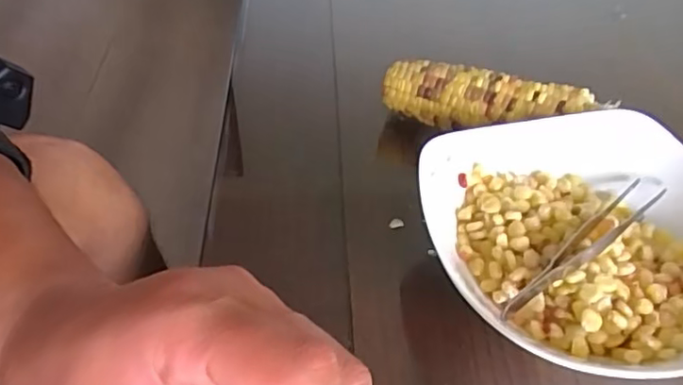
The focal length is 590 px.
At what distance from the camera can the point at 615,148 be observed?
37.9 cm

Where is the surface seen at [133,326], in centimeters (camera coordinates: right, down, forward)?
(-5.8, 3.8, 16.5)

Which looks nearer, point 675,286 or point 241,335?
point 241,335

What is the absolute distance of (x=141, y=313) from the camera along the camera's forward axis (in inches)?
6.52

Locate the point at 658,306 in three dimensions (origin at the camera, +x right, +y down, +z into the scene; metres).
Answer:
(0.165, 0.059, 0.304)

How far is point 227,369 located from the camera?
0.15 meters

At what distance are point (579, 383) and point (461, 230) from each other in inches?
4.06

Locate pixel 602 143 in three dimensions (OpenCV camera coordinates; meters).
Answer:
(0.170, -0.032, 0.382)

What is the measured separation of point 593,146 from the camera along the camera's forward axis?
0.38 metres

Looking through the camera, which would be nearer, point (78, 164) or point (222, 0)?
point (78, 164)

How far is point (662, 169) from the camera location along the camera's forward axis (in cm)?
36.6

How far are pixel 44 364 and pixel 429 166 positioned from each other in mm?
234

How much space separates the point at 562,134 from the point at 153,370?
30.9 centimetres

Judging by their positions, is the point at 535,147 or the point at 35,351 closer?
the point at 35,351

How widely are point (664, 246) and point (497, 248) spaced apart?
0.11 m

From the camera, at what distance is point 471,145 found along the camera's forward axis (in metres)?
0.37

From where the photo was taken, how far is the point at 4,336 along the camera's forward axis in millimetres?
207

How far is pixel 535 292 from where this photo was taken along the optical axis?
302 millimetres

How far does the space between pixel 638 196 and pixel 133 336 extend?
32.3cm

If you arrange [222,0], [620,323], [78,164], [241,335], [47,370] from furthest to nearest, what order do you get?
[222,0] > [78,164] > [620,323] > [47,370] > [241,335]

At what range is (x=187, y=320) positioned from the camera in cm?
16.2

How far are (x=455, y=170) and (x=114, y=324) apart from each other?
242 millimetres

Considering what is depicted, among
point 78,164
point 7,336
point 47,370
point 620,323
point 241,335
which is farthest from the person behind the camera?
point 78,164
